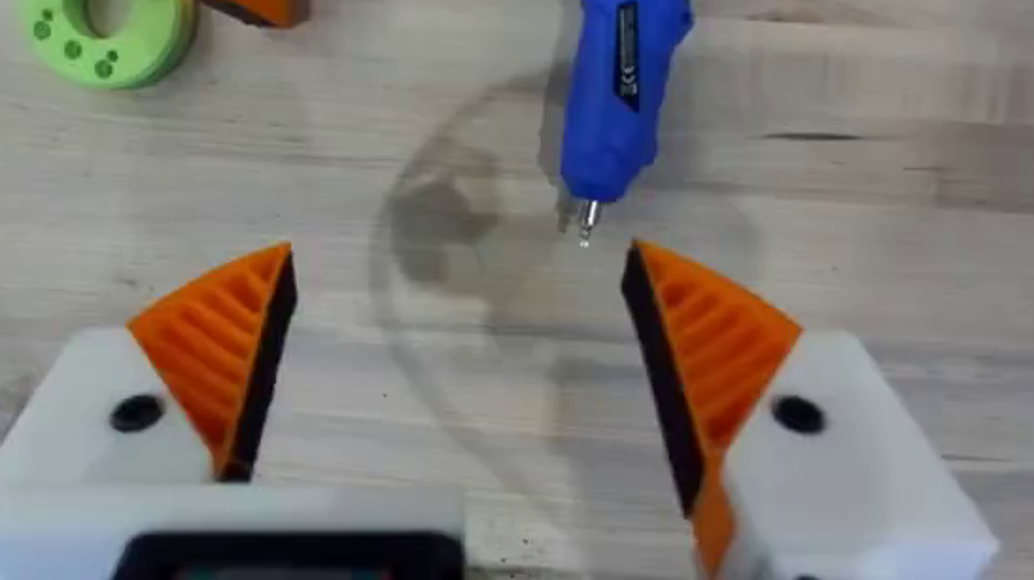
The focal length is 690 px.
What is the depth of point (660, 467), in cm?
39.8
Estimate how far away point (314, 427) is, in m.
0.41
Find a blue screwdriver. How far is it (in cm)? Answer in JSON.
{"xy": [637, 21], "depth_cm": 32.4}
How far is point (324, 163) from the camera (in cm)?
38.6
